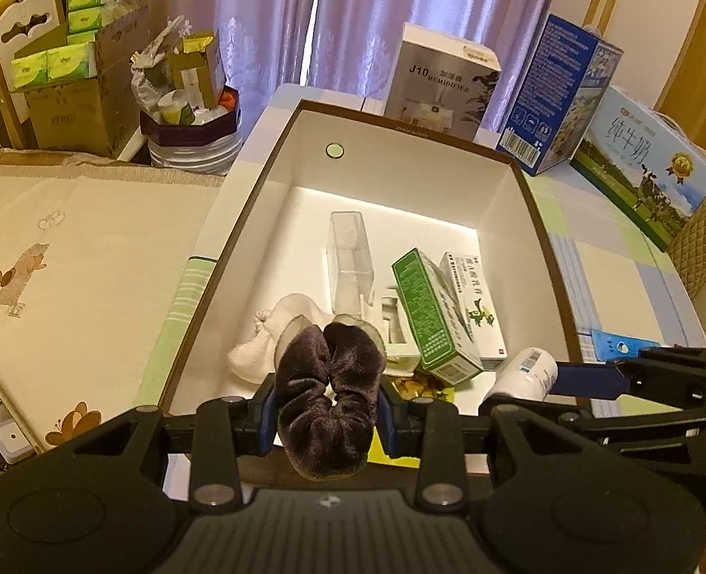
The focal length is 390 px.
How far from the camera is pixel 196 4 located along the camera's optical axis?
1.159m

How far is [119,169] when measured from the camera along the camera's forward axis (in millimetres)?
830

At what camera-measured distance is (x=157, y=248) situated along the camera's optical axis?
70.4 cm

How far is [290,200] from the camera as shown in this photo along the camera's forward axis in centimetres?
43.7

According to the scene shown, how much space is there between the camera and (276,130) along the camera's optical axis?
1.753 ft

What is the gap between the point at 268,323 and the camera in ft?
0.874

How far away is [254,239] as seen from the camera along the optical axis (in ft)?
0.995

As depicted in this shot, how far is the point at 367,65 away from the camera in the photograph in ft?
4.426

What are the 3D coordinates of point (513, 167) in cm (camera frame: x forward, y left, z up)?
(38.8, -17.8, 13.1)

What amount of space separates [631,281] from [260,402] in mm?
609

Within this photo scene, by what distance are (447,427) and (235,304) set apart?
221 mm

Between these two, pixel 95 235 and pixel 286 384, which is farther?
pixel 95 235

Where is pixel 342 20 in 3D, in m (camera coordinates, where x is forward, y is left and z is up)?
(1.230, 0.026, 1.016)

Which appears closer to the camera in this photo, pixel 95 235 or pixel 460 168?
pixel 460 168

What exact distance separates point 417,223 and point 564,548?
435mm

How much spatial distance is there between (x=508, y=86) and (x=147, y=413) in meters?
1.665

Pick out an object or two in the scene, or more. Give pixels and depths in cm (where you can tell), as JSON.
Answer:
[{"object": "dark velvet scrunchie", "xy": [327, 401], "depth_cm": 12.5}, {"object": "blue carton", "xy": [564, 98], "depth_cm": 49.7}, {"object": "humidifier carton", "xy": [444, 83], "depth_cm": 44.2}, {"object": "clear plastic case", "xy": [350, 260]}, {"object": "milk carton", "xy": [643, 166], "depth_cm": 55.8}, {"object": "bed", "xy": [53, 281], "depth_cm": 59.8}]

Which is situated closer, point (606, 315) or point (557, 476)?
point (557, 476)
